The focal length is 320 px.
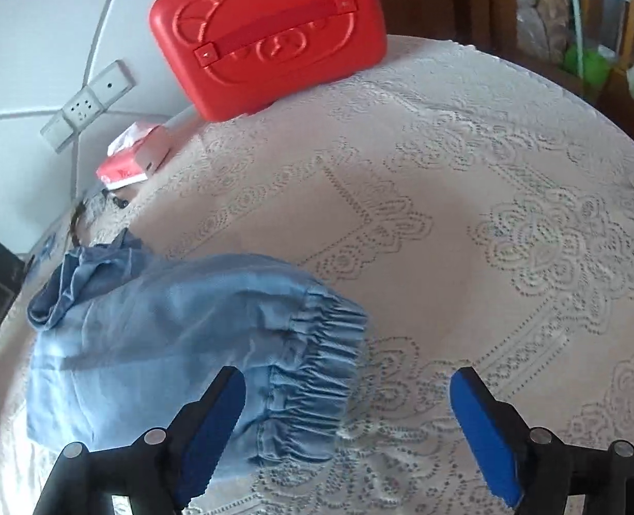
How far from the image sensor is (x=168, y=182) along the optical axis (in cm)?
40.6

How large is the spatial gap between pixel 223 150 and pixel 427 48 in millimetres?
369

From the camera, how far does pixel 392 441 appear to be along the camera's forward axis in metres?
0.17

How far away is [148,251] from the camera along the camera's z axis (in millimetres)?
335

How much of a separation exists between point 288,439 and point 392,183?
0.739 feet

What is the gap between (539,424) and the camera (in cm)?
14.1

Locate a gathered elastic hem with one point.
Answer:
[319, 370]

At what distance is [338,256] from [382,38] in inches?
13.06

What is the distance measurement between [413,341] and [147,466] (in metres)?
0.18

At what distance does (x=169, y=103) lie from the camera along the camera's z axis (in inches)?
25.20

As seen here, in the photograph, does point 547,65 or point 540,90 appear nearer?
point 540,90

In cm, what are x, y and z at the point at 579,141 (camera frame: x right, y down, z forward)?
(27.9, -13.6, 24.3)

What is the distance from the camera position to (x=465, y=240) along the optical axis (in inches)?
8.90

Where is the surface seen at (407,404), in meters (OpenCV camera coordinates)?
(0.055, 0.091, 0.178)

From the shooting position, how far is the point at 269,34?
12.88 inches

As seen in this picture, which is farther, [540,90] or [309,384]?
[540,90]

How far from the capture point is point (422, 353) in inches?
7.58
